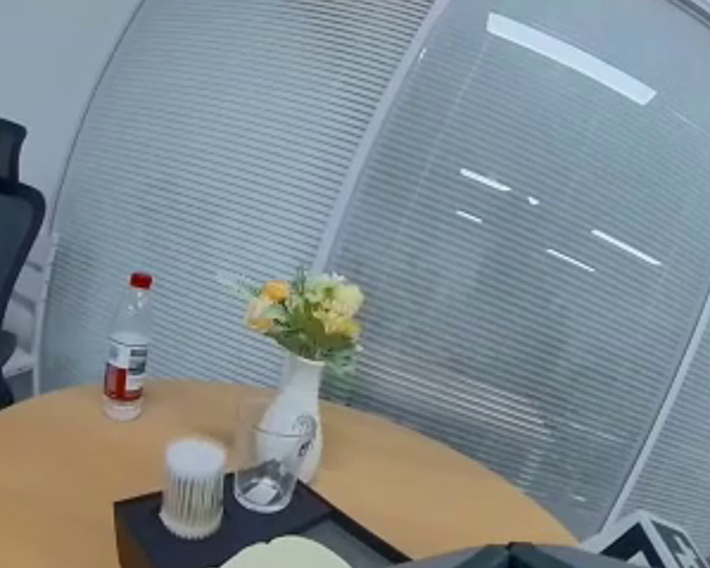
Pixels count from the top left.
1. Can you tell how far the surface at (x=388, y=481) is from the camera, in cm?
Approx. 59.6 cm.
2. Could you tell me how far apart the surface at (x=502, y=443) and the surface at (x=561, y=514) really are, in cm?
Approx. 33.5 cm.
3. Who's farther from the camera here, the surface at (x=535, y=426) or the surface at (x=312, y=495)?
The surface at (x=535, y=426).
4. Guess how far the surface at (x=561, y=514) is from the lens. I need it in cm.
Approx. 82.4 cm.
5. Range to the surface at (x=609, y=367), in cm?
Approx. 81.0 cm.
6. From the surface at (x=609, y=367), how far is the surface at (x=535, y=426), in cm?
Approx. 28.2 cm.
